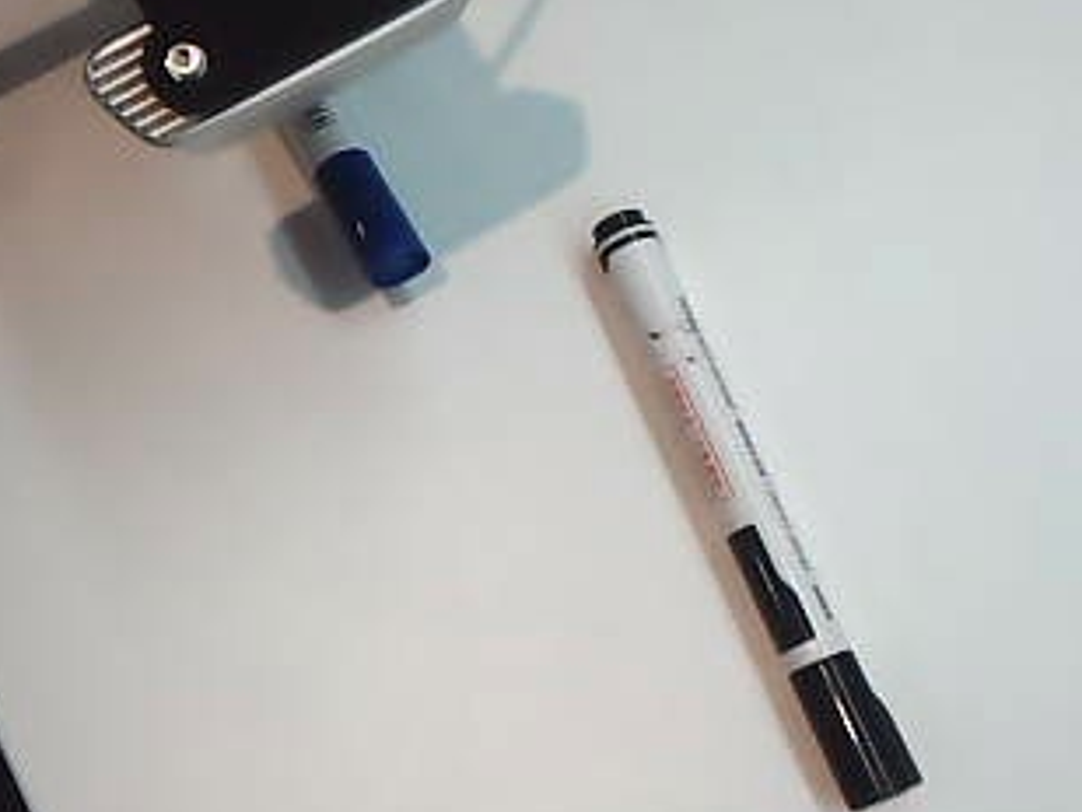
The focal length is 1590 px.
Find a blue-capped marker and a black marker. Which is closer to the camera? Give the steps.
Blue-capped marker: at (344, 169), depth ≈ 37.5 cm
Black marker: at (856, 736), depth ≈ 33.8 cm
Comparison: 33.8 < 37.5
Closer: black marker
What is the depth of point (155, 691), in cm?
36.3
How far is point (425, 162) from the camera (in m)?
0.396
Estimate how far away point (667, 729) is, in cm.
35.2
